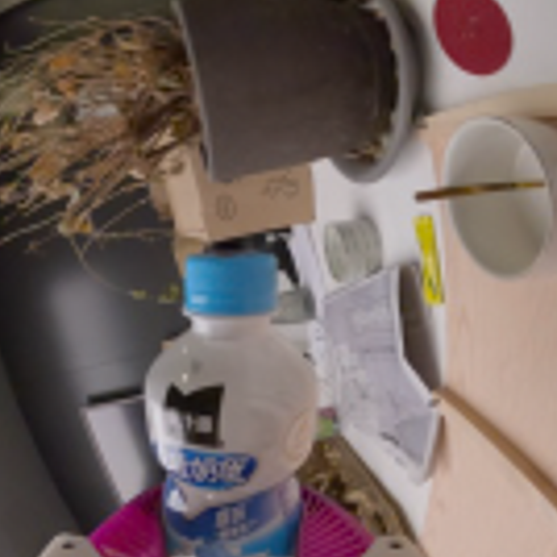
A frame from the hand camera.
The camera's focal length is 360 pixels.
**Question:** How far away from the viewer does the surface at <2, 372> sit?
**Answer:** 2.09 m

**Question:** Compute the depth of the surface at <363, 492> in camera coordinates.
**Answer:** 0.55 m

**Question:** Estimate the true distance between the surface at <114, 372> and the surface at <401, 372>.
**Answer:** 2.36 m

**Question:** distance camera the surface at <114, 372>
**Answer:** 2.32 m

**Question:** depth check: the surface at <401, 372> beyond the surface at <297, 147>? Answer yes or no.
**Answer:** yes

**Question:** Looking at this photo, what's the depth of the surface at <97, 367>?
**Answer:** 2.30 m

